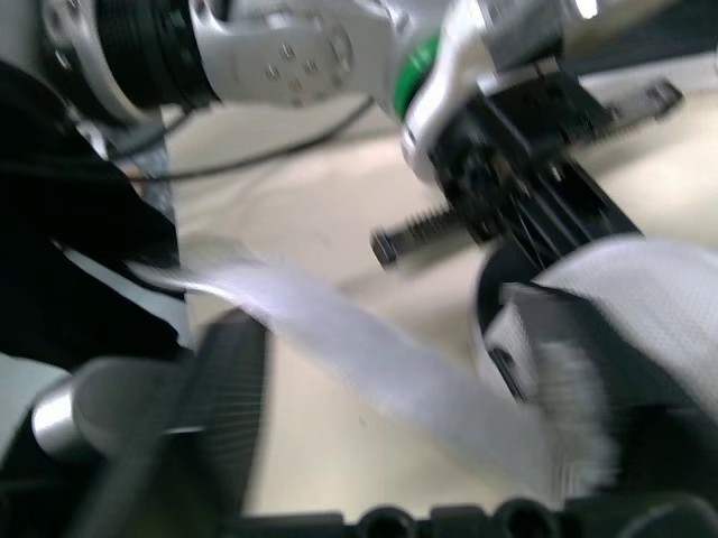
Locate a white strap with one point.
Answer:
(370,359)

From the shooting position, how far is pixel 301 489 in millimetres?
159

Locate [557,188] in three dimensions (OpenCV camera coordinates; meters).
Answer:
(0.064, -0.027, 0.143)

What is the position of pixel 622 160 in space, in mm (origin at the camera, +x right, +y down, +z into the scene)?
(132, -56, 221)

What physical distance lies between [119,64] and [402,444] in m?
0.186

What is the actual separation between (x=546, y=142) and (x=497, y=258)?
1.70 inches

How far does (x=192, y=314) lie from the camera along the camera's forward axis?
0.701 ft

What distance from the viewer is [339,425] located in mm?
169

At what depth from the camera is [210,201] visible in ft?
0.886

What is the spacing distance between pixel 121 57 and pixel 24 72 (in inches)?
1.62

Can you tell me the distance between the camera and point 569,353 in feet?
0.237

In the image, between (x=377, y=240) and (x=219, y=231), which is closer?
(x=377, y=240)

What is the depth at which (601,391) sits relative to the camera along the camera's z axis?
6.6 cm

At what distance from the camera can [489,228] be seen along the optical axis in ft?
0.513

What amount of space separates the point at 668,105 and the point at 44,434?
0.413 metres

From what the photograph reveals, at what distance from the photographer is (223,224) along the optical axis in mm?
255

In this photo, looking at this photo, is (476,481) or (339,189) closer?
(476,481)

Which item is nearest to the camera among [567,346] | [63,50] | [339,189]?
[567,346]
